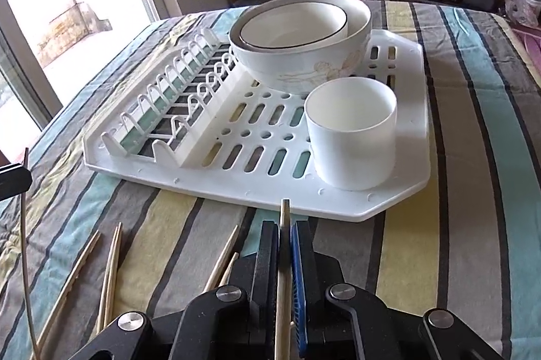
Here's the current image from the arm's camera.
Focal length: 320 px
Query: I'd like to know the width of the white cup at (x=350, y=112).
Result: about 6.1 cm
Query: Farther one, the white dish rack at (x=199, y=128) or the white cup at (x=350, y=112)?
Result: the white dish rack
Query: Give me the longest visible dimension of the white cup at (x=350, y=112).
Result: about 8.9 cm
